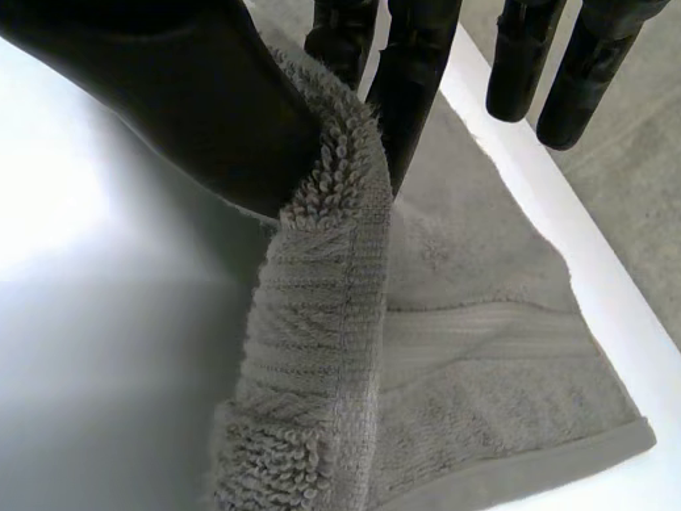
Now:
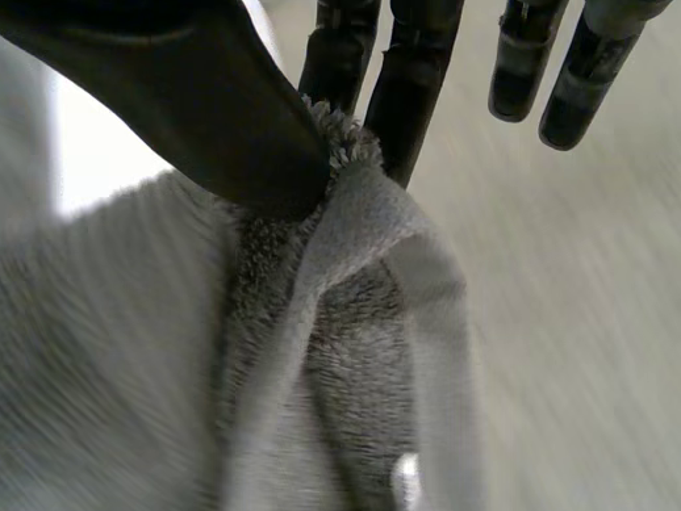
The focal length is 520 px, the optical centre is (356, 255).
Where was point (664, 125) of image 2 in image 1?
out of view
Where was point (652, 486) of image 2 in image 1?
out of view
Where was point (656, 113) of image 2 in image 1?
out of view
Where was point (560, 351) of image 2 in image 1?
out of view
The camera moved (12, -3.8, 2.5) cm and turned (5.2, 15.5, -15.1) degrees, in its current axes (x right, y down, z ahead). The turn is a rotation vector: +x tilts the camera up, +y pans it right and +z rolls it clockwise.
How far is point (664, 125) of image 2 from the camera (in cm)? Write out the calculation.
Match in image 1: out of view, so can't triangulate
Depth by eye: about 60.2 cm
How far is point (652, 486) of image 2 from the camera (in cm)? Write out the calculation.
Match in image 1: out of view, so can't triangulate
Depth by eye: about 52.0 cm
